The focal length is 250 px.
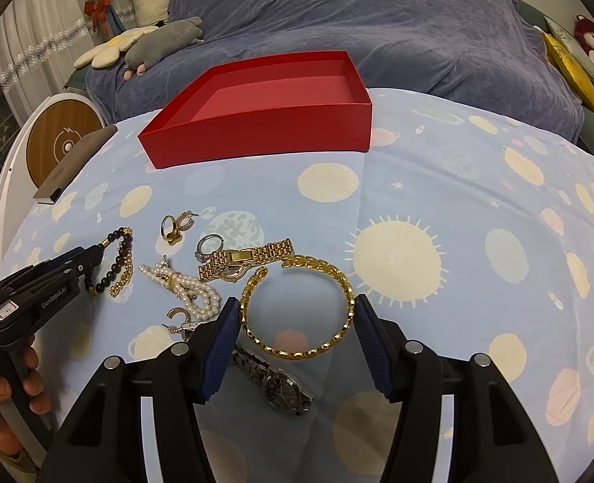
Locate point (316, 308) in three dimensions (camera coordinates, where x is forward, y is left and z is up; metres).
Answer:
(0.139, -0.011, -0.039)

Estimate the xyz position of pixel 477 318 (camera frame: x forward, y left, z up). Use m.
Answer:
(0.118, -0.112, -0.049)

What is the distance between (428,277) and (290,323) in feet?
0.296

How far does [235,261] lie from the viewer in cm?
15.7

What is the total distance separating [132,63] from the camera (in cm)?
71.1

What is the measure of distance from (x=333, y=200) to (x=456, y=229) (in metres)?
0.098

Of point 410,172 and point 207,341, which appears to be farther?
point 410,172

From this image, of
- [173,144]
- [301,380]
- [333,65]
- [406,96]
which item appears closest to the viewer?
[301,380]

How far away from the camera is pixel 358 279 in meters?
0.146

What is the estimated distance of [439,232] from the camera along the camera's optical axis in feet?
0.515

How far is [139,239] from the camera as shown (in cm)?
18.8

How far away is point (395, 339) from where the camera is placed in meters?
0.079

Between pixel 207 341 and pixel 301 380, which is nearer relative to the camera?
pixel 207 341

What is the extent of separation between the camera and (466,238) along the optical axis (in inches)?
5.93

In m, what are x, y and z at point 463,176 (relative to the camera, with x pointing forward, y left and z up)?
(0.184, -0.154, 0.059)

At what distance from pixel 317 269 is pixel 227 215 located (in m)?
0.088

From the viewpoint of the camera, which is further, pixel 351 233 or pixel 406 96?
pixel 406 96

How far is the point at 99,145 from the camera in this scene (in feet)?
1.118

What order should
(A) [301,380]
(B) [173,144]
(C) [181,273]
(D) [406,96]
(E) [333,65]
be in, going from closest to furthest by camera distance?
(A) [301,380] < (C) [181,273] < (B) [173,144] < (D) [406,96] < (E) [333,65]

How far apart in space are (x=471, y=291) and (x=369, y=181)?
11.7 cm

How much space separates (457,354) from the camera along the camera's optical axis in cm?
10.9

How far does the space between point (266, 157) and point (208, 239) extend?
0.101 meters

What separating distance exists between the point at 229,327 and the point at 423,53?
846 mm
